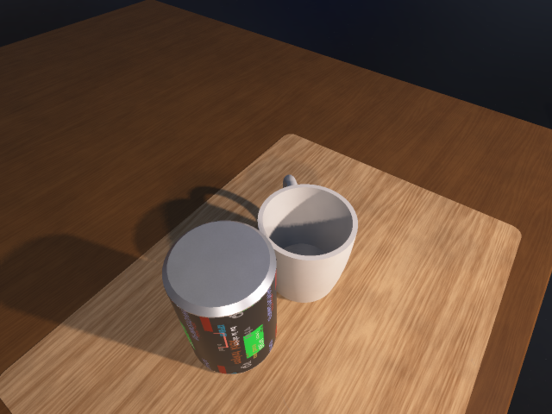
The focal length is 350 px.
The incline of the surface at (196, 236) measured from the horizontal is 0°.
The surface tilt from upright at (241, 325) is 0°.
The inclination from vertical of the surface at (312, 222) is 6°.
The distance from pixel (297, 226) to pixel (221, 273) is 0.142 m.
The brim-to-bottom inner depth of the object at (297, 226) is 0.075 m.
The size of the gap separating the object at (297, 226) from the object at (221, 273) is 0.009 m.
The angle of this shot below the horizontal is 47°.
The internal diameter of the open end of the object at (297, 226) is 0.074 m.
